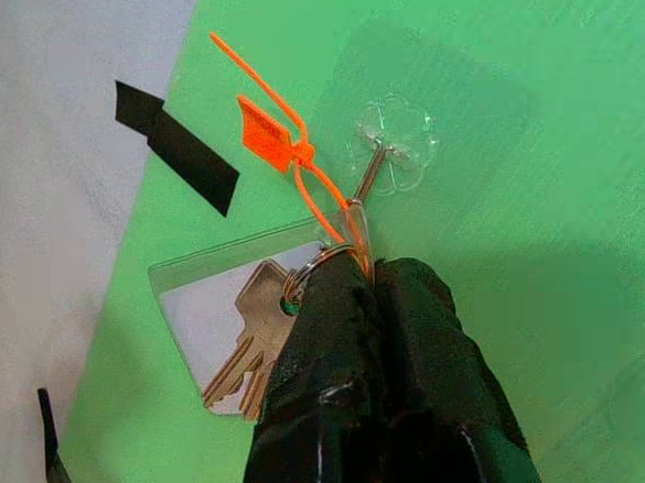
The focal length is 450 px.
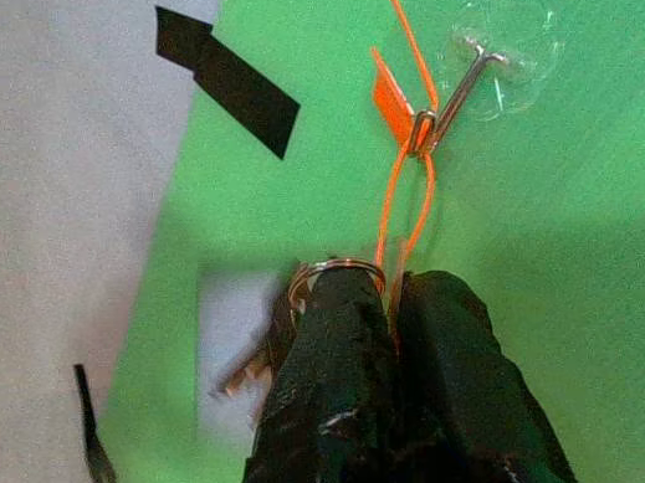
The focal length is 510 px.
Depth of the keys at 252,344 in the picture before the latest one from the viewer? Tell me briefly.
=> Looks like 14.2 centimetres.
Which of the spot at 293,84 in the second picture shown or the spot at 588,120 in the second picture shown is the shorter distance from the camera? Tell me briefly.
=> It's the spot at 588,120 in the second picture shown.
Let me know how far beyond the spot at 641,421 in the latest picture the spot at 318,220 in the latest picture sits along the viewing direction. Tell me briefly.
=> Just about 4.9 centimetres.
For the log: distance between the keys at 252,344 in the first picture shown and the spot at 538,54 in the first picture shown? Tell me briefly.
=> About 11.1 centimetres apart.
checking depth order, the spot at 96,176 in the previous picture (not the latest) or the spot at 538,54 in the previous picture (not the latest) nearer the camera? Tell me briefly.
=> Should be the spot at 538,54 in the previous picture (not the latest).
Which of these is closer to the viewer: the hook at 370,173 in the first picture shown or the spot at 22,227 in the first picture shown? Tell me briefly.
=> Pretty sure it's the hook at 370,173 in the first picture shown.
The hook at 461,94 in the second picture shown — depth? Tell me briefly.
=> About 10.6 centimetres.
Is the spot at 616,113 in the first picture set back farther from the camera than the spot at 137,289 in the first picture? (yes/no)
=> no
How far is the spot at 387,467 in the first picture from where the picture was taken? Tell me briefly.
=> 6.4 centimetres from the camera.
